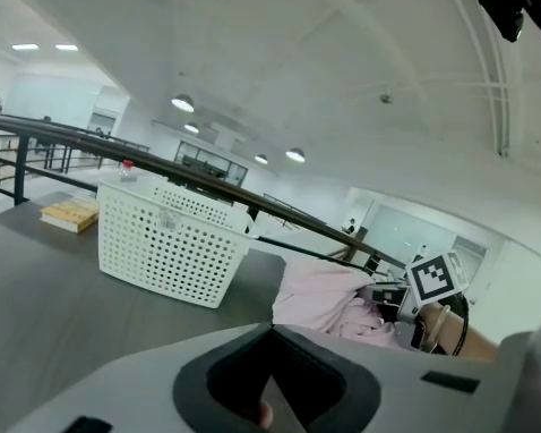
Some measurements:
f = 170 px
Q1. between the surface at (277, 96) and the surface at (278, 337) which is further from camera
(1) the surface at (278, 337)
(2) the surface at (277, 96)
A1. 2

Q2. Measure how far the surface at (245, 222) and the surface at (225, 172) are from each other.
(1) 1.86 meters
(2) 11.24 meters
(3) 6.17 meters
(4) 3.39 meters
A2. 3

Q3. Which has the lower depth value, the surface at (239, 319) or the surface at (396, 125)?
(1) the surface at (396, 125)
(2) the surface at (239, 319)
A3. 2

Q4. Is the surface at (225, 172) less than 20 meters out from the lens?
(1) Yes
(2) No
A4. 1

Q5. Give me the direct distance from the surface at (239, 319) to the surface at (340, 100).
(1) 1.90 meters
(2) 4.16 meters
A5. 2

Q6. I'd like the distance from the camera to the surface at (340, 100).
(1) 6.89 meters
(2) 3.15 meters
(3) 15.05 meters
A6. 2

Q7. Estimate the distance that separates the surface at (277, 96) and the surface at (396, 125).
(1) 5.80 meters
(2) 1.27 meters
(3) 2.72 meters
A7. 3

Q8. Depth of the surface at (245, 222) from the viewer?
(1) 1.11 meters
(2) 0.53 meters
(3) 0.25 meters
A8. 2

